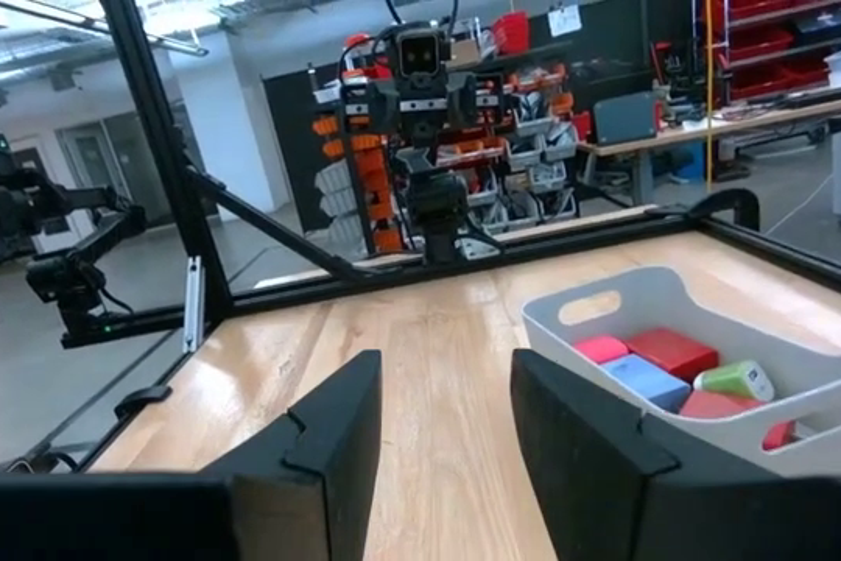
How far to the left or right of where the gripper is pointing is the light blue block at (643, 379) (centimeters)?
right by 16.9
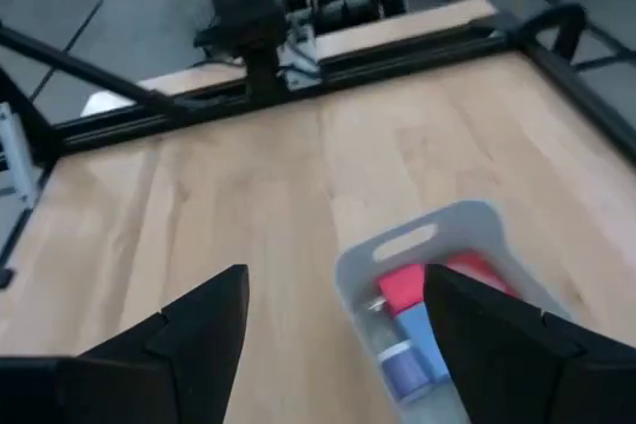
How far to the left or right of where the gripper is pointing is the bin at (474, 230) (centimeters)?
right by 13.1
